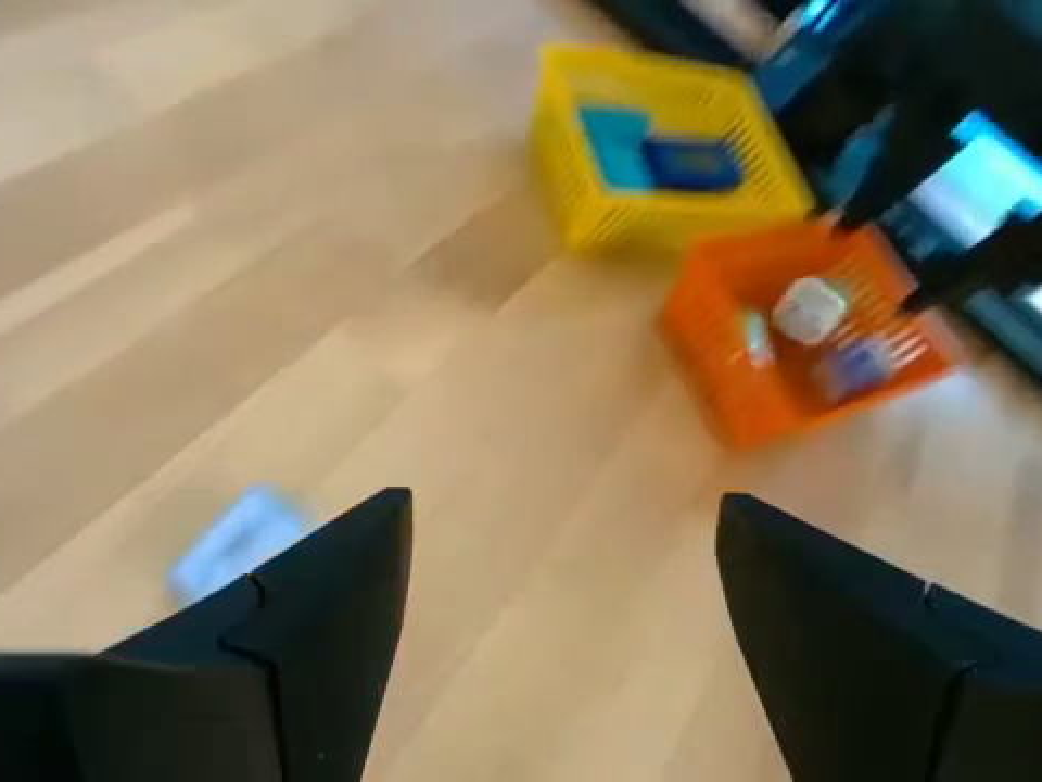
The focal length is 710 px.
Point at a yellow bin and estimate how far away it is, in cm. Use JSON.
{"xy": [700, 98], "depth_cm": 45.8}
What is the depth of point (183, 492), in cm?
26.9
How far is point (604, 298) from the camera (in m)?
0.40
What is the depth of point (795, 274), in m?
0.44
